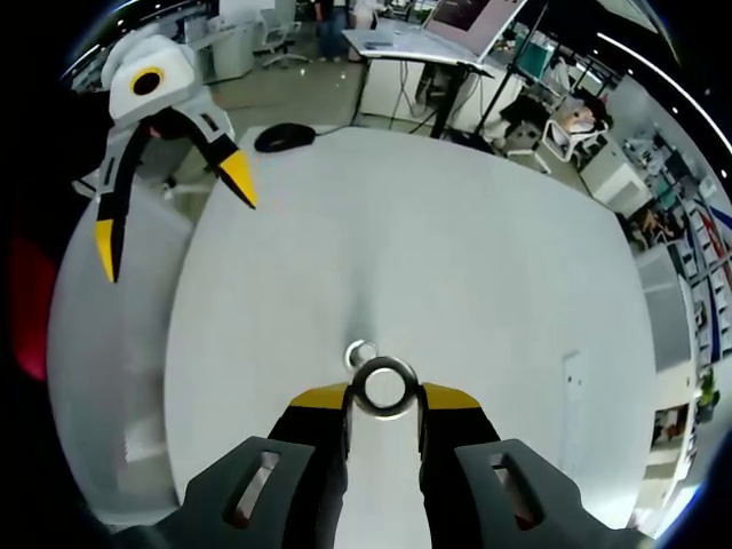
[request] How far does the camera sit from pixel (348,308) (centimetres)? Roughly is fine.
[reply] Around 27 centimetres.
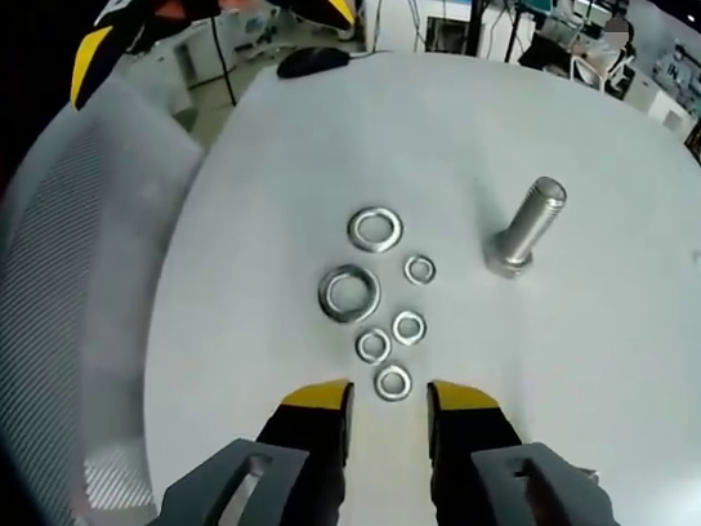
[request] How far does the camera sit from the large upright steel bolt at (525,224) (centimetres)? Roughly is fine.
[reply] Around 12 centimetres.
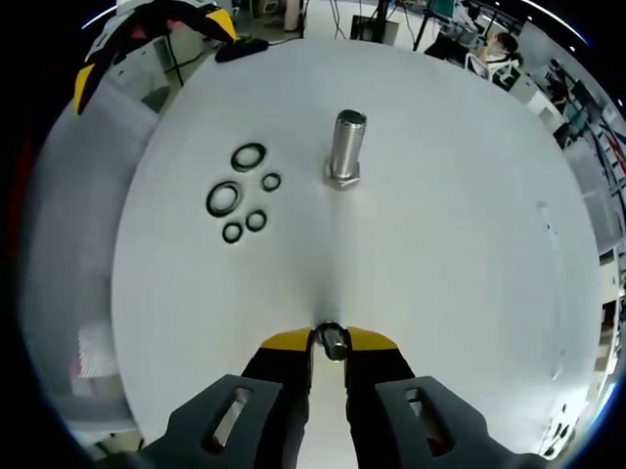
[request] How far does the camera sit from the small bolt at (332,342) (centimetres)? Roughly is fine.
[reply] Around 11 centimetres.
